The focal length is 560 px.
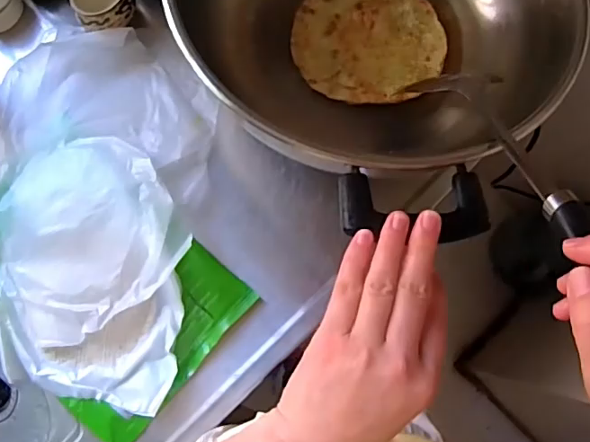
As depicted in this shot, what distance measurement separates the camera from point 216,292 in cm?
55.3

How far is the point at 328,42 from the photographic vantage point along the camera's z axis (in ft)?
1.682

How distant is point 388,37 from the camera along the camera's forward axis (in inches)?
20.29

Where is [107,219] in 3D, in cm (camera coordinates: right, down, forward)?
(-18.4, -0.2, 52.1)

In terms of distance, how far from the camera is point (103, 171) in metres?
0.524

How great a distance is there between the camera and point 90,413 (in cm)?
51.8

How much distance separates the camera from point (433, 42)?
0.510 m

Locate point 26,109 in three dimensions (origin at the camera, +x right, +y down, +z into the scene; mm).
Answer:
(-301, -124, 559)

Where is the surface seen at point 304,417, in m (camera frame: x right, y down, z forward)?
(0.004, 0.109, 0.294)

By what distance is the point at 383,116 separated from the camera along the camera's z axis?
50.5cm

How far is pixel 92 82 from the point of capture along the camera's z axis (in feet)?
1.897

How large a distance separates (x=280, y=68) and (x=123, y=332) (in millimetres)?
301

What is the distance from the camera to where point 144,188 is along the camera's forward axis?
1.709 ft
